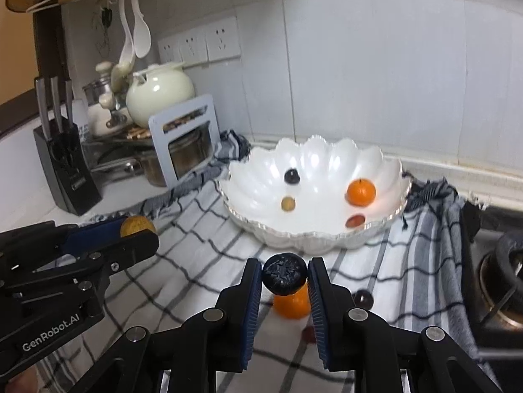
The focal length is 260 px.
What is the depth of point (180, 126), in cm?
47.4
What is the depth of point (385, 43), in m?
0.366
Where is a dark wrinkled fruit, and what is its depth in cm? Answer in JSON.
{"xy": [363, 300], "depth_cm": 23.8}
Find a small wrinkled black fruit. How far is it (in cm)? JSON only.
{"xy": [283, 271], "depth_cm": 11.3}
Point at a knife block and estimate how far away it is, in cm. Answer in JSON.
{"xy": [71, 184], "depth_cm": 44.0}
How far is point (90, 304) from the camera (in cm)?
8.2
